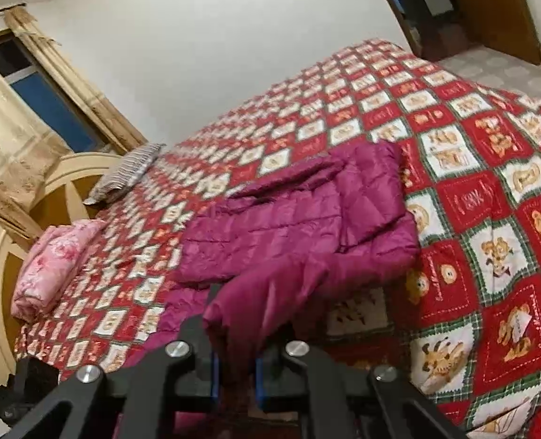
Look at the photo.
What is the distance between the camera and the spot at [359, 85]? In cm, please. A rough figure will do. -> 79 centimeters
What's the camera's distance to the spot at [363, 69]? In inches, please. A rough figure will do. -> 34 inches
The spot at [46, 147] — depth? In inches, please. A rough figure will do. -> 56 inches
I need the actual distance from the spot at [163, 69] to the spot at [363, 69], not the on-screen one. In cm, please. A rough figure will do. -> 191 centimeters
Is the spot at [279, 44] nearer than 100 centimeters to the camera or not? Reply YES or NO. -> NO
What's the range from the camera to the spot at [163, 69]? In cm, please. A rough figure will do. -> 212 centimeters
